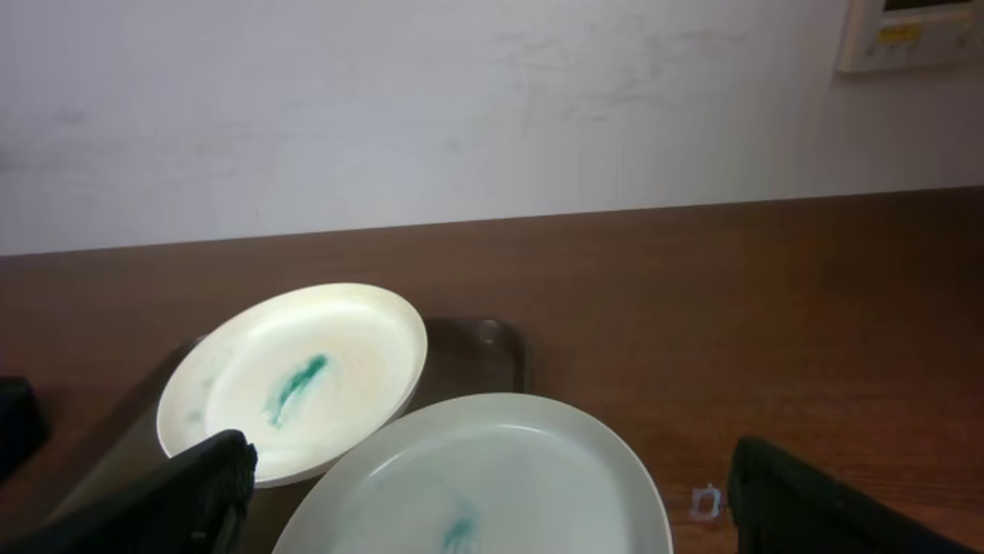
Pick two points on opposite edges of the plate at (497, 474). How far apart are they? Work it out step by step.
Real span ≈ 17.1 cm
Edge pixels: (326, 473), (648, 473)
Span in the image = 648 - 326 = 322 px
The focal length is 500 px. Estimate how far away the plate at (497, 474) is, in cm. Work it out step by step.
Distance = focal length × real span / span in the image = 500 × 17.1 / 322 = 26.6 cm
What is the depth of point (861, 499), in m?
0.068
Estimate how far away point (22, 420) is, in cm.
34.2
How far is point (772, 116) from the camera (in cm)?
55.7
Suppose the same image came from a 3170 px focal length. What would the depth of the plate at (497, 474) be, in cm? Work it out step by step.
Distance = focal length × real span / span in the image = 3170 × 17.1 / 322 = 168.3 cm
